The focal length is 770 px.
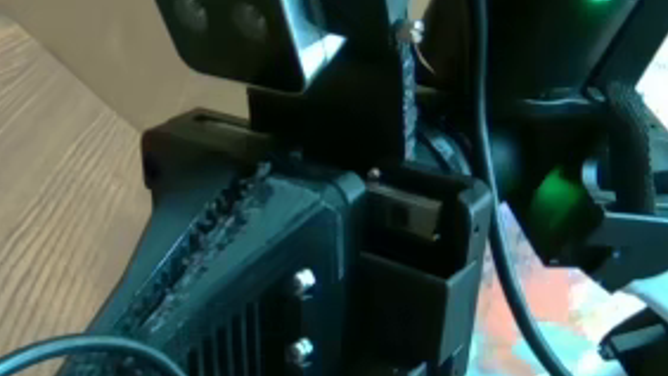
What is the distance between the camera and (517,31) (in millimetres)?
238

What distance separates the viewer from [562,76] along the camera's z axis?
0.821ft

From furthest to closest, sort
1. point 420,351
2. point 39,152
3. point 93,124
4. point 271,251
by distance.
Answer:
point 93,124 > point 39,152 > point 420,351 > point 271,251

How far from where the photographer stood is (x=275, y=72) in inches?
7.41

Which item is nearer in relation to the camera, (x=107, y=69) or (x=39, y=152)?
(x=39, y=152)

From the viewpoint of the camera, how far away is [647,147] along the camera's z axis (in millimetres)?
271

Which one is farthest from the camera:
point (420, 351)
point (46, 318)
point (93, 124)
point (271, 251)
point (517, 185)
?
point (93, 124)

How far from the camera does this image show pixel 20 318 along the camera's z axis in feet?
1.907

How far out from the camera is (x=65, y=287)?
25.47 inches

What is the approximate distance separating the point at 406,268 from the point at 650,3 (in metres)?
0.121

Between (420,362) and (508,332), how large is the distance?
92.2cm

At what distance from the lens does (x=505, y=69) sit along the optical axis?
0.245 meters

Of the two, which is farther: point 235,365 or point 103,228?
point 103,228

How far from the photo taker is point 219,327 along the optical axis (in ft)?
0.577

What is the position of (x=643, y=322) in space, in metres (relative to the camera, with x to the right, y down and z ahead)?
(0.194, 0.087, 0.498)

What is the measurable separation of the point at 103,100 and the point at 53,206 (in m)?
0.254

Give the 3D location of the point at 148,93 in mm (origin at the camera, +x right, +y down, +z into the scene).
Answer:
(-225, -113, 931)

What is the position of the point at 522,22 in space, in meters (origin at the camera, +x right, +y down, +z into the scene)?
(0.054, -0.047, 0.236)

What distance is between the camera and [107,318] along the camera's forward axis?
165mm

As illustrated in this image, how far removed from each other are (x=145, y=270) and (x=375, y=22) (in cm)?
7.6

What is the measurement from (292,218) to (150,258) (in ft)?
0.114

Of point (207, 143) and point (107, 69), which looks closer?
point (207, 143)

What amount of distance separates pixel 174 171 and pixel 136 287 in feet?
0.151
